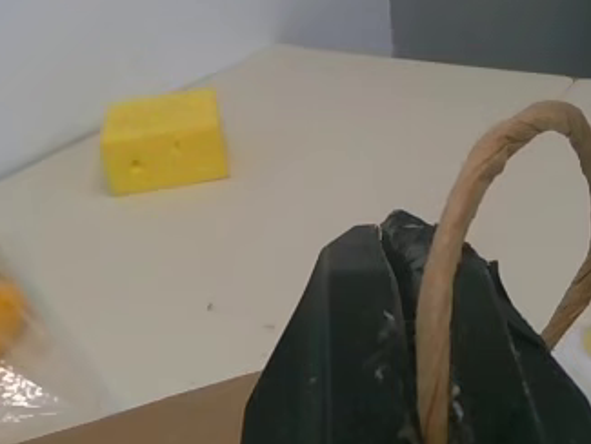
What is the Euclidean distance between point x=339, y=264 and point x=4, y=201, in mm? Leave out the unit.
572
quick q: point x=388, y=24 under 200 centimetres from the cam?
Yes
